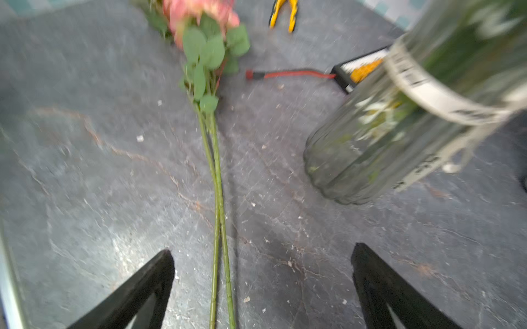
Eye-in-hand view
[request] left or right to line up w/ the pink spray at (218, 185)?
[reply] left
[request] Tool tip moves 80 mm along its heading. Still short of the pink spray at (218, 185) afterwards?
[reply] Yes
